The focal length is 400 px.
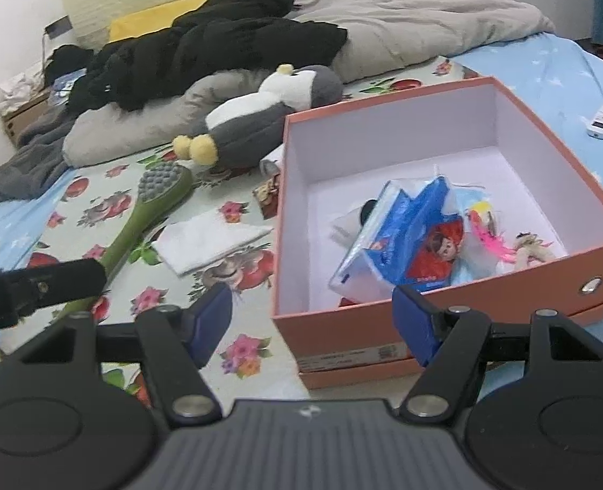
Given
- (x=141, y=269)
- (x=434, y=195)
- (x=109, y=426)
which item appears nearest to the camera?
(x=109, y=426)

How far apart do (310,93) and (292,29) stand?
197mm

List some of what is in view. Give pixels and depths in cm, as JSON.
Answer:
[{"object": "white folded cloth", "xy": [212, 236], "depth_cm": 57.3}, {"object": "grey quilt", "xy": [423, 4], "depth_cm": 95.6}, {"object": "open orange box", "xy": [568, 185], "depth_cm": 35.1}, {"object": "green long-handled brush", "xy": [143, 213], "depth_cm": 62.1}, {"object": "blue tissue pack", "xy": [405, 232], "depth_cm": 36.3}, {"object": "grey-and-white plush penguin", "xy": [267, 111], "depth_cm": 62.6}]

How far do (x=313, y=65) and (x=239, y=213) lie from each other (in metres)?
0.37

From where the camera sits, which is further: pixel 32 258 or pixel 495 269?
pixel 32 258

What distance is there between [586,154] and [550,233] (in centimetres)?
20.4

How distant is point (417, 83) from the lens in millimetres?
769

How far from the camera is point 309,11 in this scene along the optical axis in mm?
1061

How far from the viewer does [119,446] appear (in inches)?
1.88

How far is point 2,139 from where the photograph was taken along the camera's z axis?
5.266 ft

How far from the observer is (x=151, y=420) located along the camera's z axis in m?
0.06

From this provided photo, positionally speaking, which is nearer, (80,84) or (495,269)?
(495,269)

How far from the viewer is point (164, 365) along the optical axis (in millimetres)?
71

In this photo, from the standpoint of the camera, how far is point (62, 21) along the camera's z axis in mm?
1693

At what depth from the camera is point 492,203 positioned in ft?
1.56

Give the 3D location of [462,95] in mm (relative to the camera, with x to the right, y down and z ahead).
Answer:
(230, -207, 503)

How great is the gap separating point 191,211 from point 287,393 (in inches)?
14.65

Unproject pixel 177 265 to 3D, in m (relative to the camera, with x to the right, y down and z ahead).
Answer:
(-0.174, 0.032, 0.543)
